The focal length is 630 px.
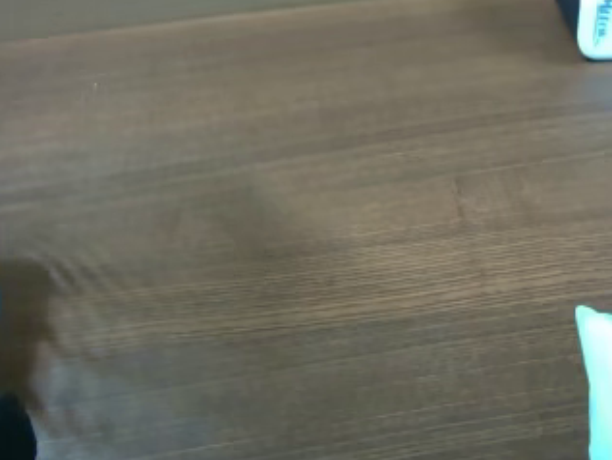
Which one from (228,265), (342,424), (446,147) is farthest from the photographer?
(446,147)

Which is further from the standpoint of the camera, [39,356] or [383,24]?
[383,24]

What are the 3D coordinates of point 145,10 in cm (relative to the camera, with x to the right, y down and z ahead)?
(-14.7, -20.3, 58.3)

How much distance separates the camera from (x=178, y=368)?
292 millimetres

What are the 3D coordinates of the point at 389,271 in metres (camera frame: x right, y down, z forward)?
(0.043, 0.021, 0.319)

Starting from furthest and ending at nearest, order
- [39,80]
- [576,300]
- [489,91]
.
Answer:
[39,80] → [489,91] → [576,300]

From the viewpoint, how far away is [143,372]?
0.294 meters

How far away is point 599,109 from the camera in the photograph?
0.400 metres

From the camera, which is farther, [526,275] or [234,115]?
[234,115]

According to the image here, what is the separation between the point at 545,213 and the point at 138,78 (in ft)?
1.102

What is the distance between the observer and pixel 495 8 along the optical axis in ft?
1.731

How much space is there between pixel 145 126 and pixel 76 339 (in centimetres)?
18.9

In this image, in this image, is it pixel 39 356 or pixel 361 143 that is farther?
pixel 361 143

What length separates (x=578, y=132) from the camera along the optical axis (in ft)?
1.262

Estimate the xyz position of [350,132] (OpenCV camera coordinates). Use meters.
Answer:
(0.030, -0.065, 0.416)

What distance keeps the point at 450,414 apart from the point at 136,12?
1.577 ft

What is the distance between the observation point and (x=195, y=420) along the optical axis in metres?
0.271

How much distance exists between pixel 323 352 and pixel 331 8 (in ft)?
1.245

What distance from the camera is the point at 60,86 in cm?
51.5

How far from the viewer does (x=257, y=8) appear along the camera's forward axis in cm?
58.3

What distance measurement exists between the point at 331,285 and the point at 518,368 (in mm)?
99

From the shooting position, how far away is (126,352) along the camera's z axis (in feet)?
0.993

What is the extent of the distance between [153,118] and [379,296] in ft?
0.782
